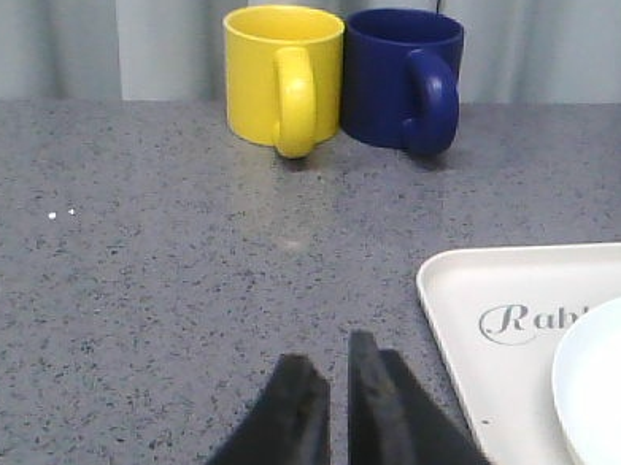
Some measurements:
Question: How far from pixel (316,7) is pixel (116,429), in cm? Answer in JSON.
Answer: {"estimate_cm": 40}

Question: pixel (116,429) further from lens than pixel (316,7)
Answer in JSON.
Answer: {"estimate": false}

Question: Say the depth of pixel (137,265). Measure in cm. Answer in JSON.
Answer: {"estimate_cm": 44}

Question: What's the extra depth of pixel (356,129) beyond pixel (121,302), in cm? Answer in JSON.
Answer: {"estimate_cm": 18}

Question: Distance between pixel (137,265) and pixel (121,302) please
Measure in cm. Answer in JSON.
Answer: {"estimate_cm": 4}

